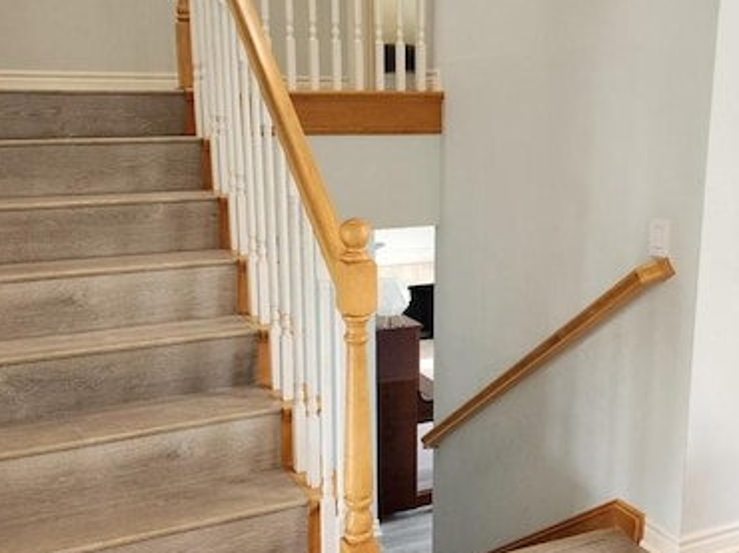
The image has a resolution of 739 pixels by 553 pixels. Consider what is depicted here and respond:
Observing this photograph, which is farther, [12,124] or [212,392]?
[12,124]

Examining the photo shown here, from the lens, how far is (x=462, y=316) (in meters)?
3.85

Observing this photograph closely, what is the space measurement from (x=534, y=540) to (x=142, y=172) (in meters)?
2.06

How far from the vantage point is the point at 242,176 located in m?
2.77

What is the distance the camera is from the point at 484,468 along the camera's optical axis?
3.79 m

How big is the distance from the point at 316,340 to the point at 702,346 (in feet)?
3.80

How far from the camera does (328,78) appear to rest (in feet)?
13.9

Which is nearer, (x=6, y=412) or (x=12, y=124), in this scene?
(x=6, y=412)

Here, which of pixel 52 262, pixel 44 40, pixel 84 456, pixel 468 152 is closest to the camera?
pixel 84 456

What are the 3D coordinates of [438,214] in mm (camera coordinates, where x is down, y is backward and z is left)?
(-285, -3905, -321)

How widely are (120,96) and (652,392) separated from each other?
2272 millimetres

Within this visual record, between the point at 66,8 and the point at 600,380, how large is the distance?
3272 millimetres

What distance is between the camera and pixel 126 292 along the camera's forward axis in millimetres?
2693

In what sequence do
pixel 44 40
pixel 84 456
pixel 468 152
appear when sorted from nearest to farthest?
pixel 84 456, pixel 468 152, pixel 44 40

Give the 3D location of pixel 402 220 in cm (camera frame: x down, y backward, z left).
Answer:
(-25, -382, -15)

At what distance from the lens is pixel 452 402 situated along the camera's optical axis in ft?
13.3

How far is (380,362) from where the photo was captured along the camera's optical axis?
622 cm

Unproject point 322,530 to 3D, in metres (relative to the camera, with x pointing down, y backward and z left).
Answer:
(0.67, -2.21, 0.12)

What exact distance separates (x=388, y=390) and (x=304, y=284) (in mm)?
4189

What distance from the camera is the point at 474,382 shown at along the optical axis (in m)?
3.83

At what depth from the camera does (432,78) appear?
3824mm

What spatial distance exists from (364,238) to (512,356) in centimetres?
178

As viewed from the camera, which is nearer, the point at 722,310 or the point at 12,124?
the point at 722,310
